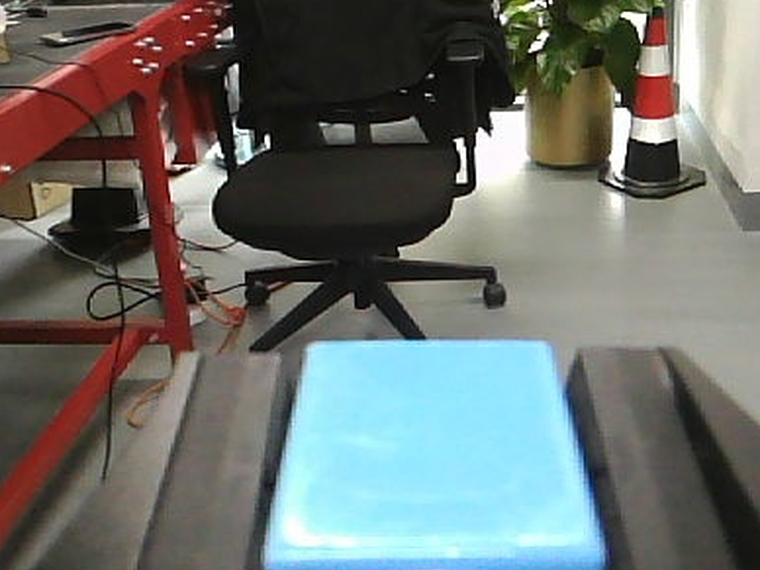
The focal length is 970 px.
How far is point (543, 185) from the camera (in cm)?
285.5
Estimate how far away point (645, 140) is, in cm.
272.1
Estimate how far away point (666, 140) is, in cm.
271.3
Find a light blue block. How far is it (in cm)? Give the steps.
Location: (435, 527)
Edge pixels: (275, 500), (590, 500)
Apparent size = 590 − 275 = 315 px
True size ≈ 2.7 cm
Distance = focal length × true size / apparent size = 970 × 2.7 / 315 = 8.3 cm
